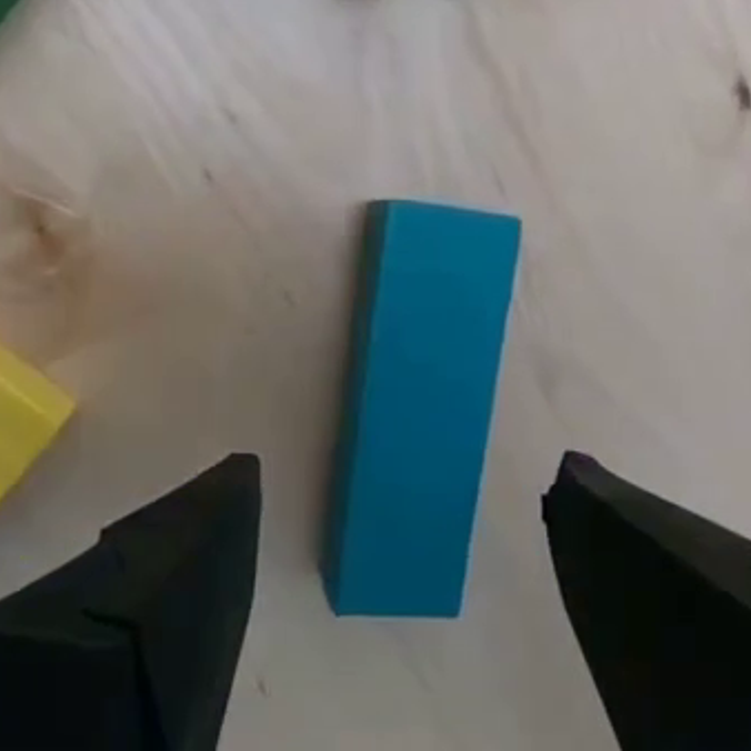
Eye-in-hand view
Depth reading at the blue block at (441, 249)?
Maybe 4.6 inches.
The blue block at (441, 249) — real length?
Best guess, 2.8 inches.
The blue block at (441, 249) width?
roughly 1.0 inches
